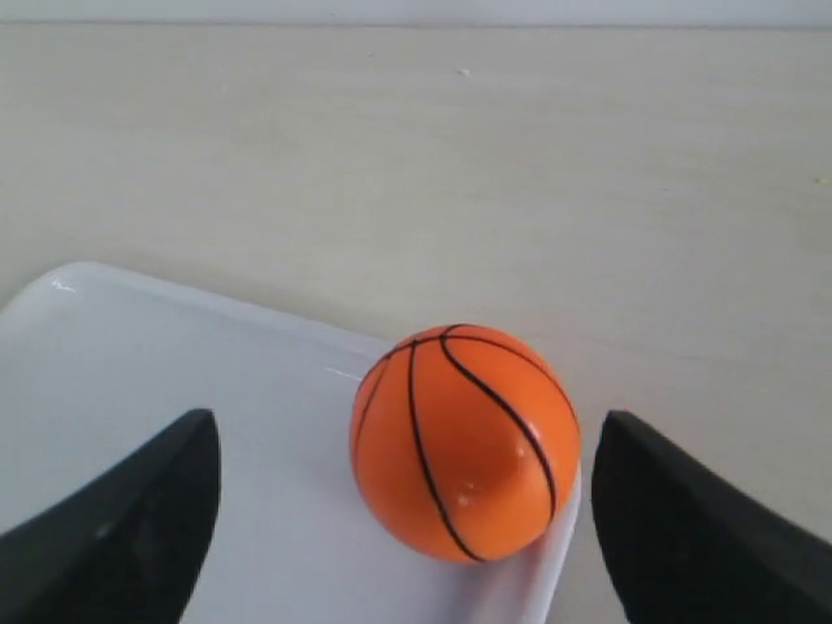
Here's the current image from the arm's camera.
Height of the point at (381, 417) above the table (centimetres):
6
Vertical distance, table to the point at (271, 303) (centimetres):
0
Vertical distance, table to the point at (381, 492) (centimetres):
5
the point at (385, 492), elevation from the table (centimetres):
6
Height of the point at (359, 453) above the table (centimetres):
6
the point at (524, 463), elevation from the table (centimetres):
6
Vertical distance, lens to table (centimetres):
19
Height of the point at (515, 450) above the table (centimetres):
6
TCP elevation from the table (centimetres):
8
